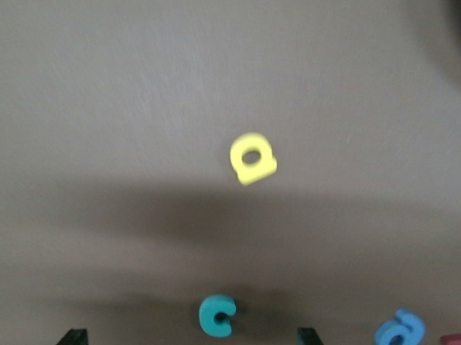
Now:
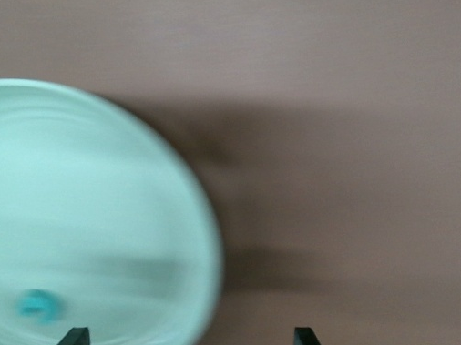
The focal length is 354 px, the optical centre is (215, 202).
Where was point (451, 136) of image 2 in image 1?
[36, 47]
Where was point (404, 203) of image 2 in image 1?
[1, 117]
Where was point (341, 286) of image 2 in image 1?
out of view
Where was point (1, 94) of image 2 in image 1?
out of view
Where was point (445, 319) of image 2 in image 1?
[76, 258]
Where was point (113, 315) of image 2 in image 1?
out of view
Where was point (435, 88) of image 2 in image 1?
out of view
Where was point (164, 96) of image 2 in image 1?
out of view
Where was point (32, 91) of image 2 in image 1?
out of view
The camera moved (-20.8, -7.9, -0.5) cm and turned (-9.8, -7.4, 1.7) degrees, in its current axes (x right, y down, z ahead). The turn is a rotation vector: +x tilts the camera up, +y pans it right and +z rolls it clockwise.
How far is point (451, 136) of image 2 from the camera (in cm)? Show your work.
Match in image 1: (36, 47)
Lens distortion: small
Corrected for the turn = (36, 47) rotated by (9.8, 7.4, -1.7) degrees = (71, -15)
Shift in x = 71 − 451 = -380 px
Pixels from centre = 71 − 215 = -144 px
Depth = (focal length × move right − pixels from centre × move ahead) ÷ shift = (354 × (-20.8) − (-144) × (-0.5)) ÷ (-380) = (-7363.2 − 72) ÷ (-380) = -7435.2 ÷ (-380) = 19.6 cm
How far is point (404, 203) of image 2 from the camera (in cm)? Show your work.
Match in image 1: (1, 117)
Lens distortion: small
Corrected for the turn = (1, 117) rotated by (9.8, 7.4, -1.7) degrees = (47, 64)
Shift in x = 47 − 404 = -357 px
Pixels from centre = 47 − 215 = -168 px
Depth = (focal length × move right − pixels from centre × move ahead) ÷ shift = (354 × (-20.8) − (-168) × (-0.5)) ÷ (-357) = (-7363.2 − 84) ÷ (-357) = -7447.2 ÷ (-357) = 20.9 cm
